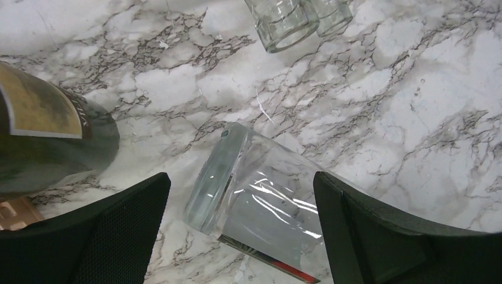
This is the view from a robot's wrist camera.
lateral move to align with the bottle near (60, 136):
left: 9.5 cm
gripper approach distance the bottle near (60, 136):
0.9 cm
